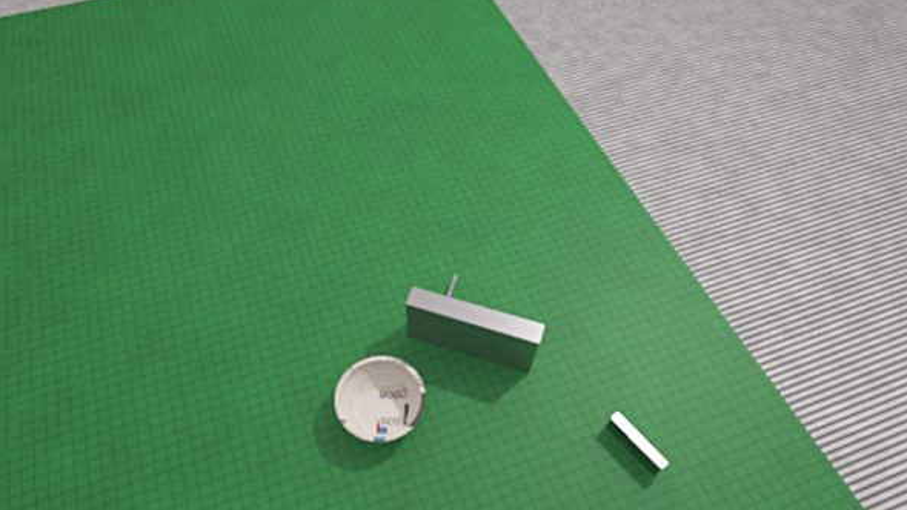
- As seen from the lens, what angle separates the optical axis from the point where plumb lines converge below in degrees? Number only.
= 36
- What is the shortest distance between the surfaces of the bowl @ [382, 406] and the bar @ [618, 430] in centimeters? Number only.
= 18.9
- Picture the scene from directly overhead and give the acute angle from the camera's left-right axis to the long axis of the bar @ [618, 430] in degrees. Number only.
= 50
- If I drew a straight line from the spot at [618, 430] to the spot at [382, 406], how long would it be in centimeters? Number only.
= 24.5
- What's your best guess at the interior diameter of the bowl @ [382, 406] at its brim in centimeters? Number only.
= 8.3
